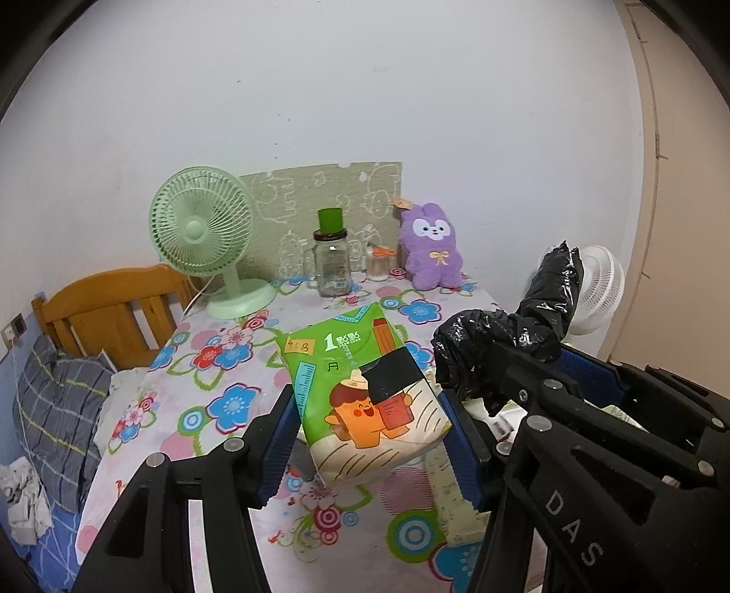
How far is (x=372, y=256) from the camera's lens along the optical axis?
2.080 feet

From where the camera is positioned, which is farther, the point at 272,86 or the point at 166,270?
the point at 166,270

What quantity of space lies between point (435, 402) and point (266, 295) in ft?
1.870

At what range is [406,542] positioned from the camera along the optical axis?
195 mm

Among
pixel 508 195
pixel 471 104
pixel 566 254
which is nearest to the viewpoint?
pixel 566 254

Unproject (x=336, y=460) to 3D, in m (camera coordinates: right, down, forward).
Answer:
(-0.011, 0.049, 0.088)

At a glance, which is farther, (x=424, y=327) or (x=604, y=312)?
(x=604, y=312)

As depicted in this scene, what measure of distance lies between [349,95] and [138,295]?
790 millimetres

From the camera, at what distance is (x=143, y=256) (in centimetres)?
59.9

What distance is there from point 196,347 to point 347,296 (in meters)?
0.332

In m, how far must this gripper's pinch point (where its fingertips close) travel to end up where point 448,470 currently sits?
0.108

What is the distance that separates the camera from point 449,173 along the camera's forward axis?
0.630 meters

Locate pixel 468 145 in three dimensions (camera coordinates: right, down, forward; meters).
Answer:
(0.259, -0.447, 0.593)

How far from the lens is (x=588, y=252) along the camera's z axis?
25.51 inches

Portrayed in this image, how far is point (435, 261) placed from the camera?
0.597 m

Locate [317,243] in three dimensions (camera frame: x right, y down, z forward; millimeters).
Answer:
(-103, -153, 555)

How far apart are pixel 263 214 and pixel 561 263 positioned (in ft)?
2.175

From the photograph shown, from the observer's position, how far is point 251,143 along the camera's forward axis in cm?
52.6

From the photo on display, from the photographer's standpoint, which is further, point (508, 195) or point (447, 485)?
point (508, 195)

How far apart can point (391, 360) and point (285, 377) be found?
320 mm

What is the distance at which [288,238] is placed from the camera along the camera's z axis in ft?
2.190

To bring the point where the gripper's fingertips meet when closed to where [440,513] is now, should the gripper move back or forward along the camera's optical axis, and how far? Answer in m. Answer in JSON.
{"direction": "forward", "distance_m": 0.065}

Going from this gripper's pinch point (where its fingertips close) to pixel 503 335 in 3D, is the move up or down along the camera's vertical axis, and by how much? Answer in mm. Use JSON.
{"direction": "up", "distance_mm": 27}

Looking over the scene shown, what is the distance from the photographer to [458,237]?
72.3 cm

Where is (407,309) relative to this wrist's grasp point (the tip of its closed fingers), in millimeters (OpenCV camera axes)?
(77, -53, 418)

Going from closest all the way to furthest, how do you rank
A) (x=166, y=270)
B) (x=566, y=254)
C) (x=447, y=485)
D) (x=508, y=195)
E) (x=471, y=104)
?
(x=566, y=254) → (x=447, y=485) → (x=471, y=104) → (x=166, y=270) → (x=508, y=195)

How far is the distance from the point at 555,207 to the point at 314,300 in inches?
31.01
